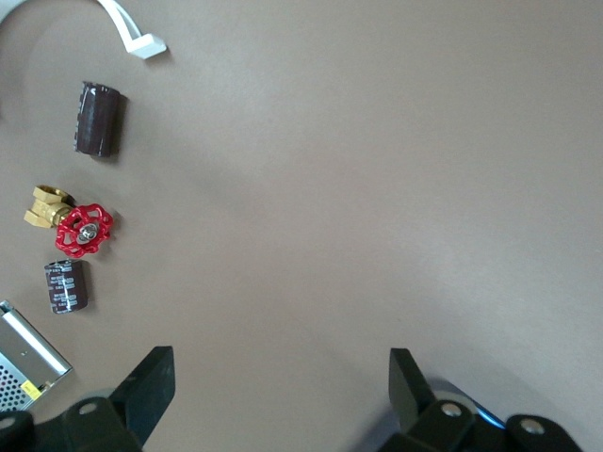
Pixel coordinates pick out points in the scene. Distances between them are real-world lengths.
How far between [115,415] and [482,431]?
4.05 inches

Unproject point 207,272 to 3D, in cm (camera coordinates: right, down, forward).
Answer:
(-9.4, 4.2, 35.6)

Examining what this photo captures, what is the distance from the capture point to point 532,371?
35.9cm

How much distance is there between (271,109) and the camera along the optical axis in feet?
1.10

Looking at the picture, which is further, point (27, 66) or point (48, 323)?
point (48, 323)

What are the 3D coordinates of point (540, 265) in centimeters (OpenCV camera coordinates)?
(22.5, 3.3, 34.5)

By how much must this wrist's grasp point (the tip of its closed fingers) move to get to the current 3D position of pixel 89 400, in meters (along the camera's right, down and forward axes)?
(-0.053, -0.012, -0.058)

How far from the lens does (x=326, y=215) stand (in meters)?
0.34

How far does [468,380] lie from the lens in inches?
14.27

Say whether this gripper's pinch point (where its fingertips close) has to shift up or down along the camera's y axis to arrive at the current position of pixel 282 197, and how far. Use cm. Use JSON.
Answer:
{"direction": "up", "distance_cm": 9.3}

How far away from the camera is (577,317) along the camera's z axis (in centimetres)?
35.1

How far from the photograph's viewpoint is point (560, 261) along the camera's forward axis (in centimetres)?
34.4

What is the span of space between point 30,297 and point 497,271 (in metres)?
0.46

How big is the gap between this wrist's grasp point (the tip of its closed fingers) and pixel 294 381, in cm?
22.4

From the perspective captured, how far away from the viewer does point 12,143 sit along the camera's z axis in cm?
34.6

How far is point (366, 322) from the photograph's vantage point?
0.36m

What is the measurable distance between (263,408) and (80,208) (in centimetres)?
25.9

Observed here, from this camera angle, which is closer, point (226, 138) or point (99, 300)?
point (226, 138)

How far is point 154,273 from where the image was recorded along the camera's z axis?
35.8cm

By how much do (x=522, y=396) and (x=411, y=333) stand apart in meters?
0.13

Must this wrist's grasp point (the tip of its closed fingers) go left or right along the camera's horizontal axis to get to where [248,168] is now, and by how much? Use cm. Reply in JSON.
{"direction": "left", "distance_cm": 4.2}

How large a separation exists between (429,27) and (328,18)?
0.09m

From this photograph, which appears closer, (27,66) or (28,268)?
(27,66)

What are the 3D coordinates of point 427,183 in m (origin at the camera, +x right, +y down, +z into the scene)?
(0.114, -0.044, 0.338)

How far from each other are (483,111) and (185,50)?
27.7cm
